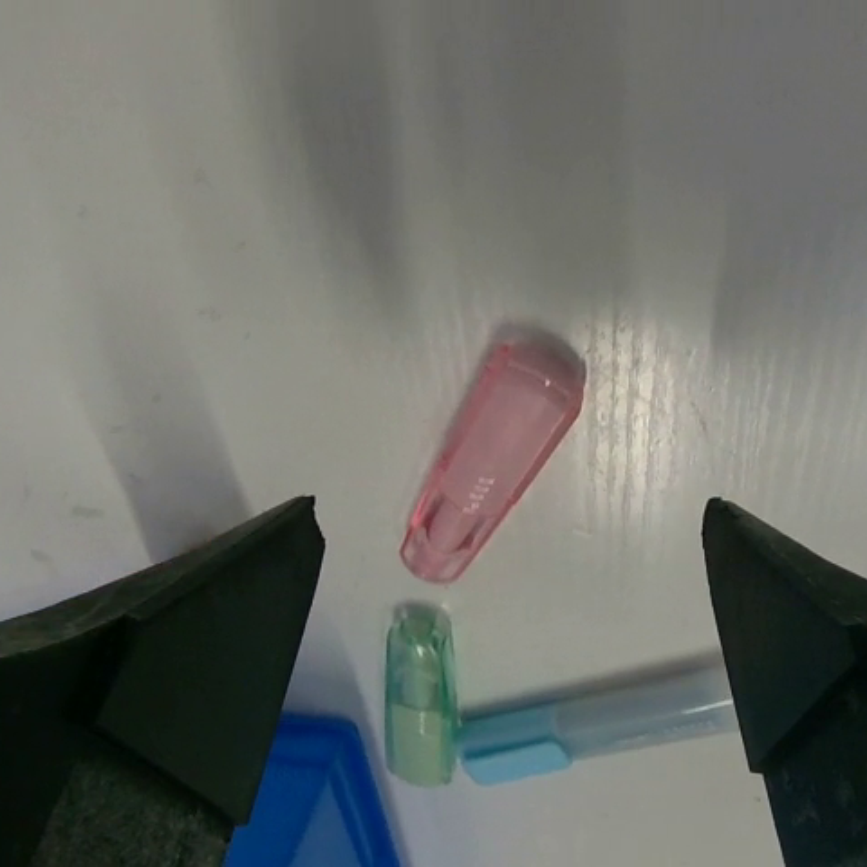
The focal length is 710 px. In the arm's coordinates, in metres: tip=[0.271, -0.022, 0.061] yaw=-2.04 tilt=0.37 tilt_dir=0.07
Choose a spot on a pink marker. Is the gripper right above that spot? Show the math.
Pink marker: pixel (519, 410)
Where the gripper would land: (546, 424)
Offset right in the picture ≈ -0.007 m
Offset up in the picture ≈ 0.003 m
Picture right, in the arm's axes = (cos(yaw), sin(yaw)) = (cos(-2.04), sin(-2.04)) = (-0.452, -0.892)
Picture up, in the arm's axes = (-sin(yaw), cos(yaw)) = (0.892, -0.452)
Move = offset right × picture right + offset up × picture up = -0.007 × (-0.452, -0.892) + 0.003 × (0.892, -0.452) = (0.006, 0.005) m
Goal = tip + move = (0.271, -0.022) + (0.006, 0.005) = (0.277, -0.017) m
Distance to move = √(0.006² + 0.005²) = 0.008 m
Lined up (within 0.02 m)? 0.008 < 0.02, so yes
